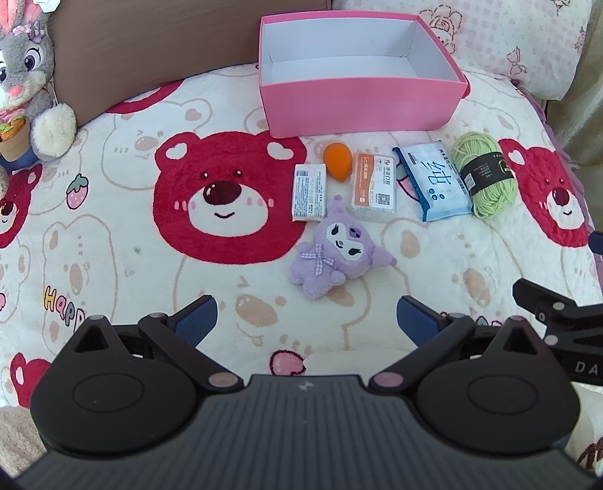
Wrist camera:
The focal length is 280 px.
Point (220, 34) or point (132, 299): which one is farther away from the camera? Point (220, 34) is further away.
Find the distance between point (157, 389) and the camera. The camera is 0.053 metres from point (157, 389).
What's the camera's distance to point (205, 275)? It's roughly 0.329 metres from the lens.
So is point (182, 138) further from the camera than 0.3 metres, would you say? yep
